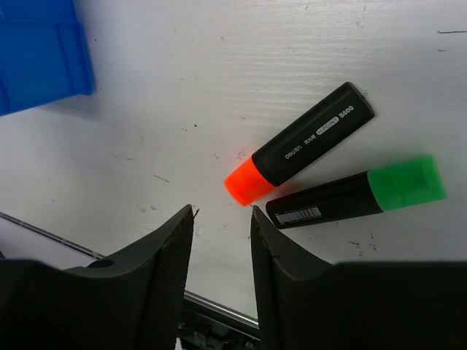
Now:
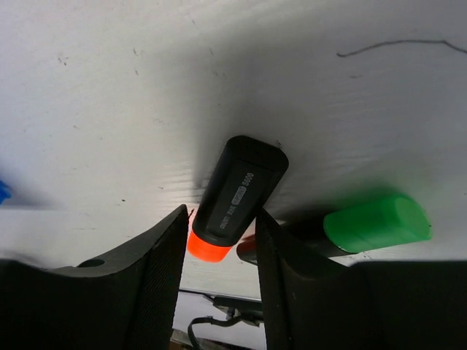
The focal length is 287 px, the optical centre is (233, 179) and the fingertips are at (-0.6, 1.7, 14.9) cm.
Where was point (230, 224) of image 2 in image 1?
[295, 157]
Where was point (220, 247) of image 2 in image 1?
[266, 182]
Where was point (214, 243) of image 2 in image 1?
[264, 175]
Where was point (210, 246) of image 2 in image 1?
[259, 178]
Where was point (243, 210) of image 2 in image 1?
[317, 144]
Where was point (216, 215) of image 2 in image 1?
[289, 143]
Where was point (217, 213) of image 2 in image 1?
[293, 141]
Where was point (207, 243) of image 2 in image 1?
[259, 173]
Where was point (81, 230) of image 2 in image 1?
[123, 157]
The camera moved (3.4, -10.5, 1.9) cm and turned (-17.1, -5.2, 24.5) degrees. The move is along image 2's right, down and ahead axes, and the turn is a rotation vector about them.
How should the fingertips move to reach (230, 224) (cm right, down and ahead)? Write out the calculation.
Same point in image 1: (295, 157)
Lens distortion: small
With the camera's turn undone = (295, 157) rotated by (17.1, 5.2, -24.5) degrees = (293, 34)
Parallax in y = 34 - 224 = -190 px
Pixels from centre = 34 - 179 = -145 px
Depth = (focal length * move down - pixels from centre * move ahead) / parallax = (287 * (-10.5) - (-145) * 1.9) / (-190) = (-3013.5 - (-275.5)) / (-190) = -2738 / (-190) = 14.4 cm
Right of the camera = (x - centre x) * depth / focal length = (230 - 233) * 14.4 / 287 = -0.2 cm
Down from the camera = (y - centre y) * depth / focal length = (224 - 179) * 14.4 / 287 = 2.3 cm
Offset = (right, down, depth) - fingertips = (-0.2, 2.3, 14.4) - (-0.6, 1.7, 14.9) = (0.4, 0.6, -0.5) cm
If I closed now, would that point be between the fingertips? yes
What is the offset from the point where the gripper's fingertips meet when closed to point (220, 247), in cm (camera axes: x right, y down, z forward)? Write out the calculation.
Same point in image 1: (266, 182)
Lens distortion: small
With the camera's turn undone = (266, 182) rotated by (17.1, 5.2, -24.5) degrees = (274, 75)
Parallax in y = 75 - 247 = -172 px
Pixels from centre = 75 - 179 = -104 px
Depth = (focal length * move down - pixels from centre * move ahead) / parallax = (287 * (-10.5) - (-104) * 1.9) / (-172) = (-3013.5 - (-197.6)) / (-172) = -2815.9 / (-172) = 16.4 cm
Right of the camera = (x - centre x) * depth / focal length = (220 - 233) * 16.4 / 287 = -0.7 cm
Down from the camera = (y - centre y) * depth / focal length = (247 - 179) * 16.4 / 287 = 3.9 cm
Offset = (right, down, depth) - fingertips = (-0.7, 3.9, 16.4) - (-0.6, 1.7, 14.9) = (-0.1, 2.2, 1.5) cm
If I closed now, would that point be between the fingertips? no
